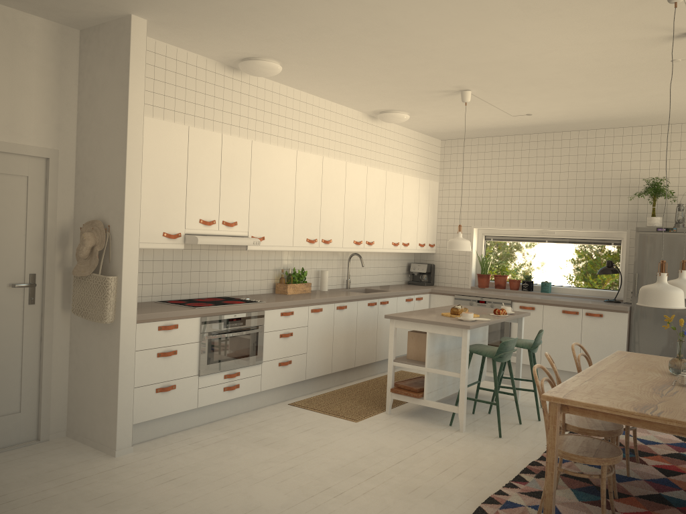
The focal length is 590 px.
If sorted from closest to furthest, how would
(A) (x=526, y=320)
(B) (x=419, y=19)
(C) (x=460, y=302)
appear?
(B) (x=419, y=19) < (A) (x=526, y=320) < (C) (x=460, y=302)

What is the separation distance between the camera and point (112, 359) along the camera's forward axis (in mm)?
3943

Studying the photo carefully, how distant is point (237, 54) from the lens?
15.1 feet

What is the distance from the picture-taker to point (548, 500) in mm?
3047

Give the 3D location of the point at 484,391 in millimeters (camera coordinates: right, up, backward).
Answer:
(1446, -1429, -6092)

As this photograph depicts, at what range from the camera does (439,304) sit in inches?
291

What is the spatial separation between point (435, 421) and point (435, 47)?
2991 mm

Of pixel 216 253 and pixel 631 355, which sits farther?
pixel 216 253

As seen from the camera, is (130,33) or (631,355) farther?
(631,355)

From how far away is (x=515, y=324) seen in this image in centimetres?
683

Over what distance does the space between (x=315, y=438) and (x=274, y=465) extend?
619 millimetres

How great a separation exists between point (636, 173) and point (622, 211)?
0.44m

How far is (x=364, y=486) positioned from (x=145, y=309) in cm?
197

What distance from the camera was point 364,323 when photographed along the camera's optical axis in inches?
249

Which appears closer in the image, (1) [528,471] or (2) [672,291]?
(2) [672,291]

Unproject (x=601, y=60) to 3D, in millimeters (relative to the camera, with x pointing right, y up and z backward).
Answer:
(1902, 1416, -4376)

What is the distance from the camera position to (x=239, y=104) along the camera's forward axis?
198 inches

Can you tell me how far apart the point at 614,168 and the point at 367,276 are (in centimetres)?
310

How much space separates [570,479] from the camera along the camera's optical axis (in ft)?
12.5

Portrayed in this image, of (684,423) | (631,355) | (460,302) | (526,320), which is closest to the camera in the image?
(684,423)

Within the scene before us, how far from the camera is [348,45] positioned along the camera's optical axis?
4.28m

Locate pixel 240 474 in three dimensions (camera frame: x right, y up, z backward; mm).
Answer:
(-641, -1390, -3725)

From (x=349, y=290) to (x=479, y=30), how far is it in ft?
11.7
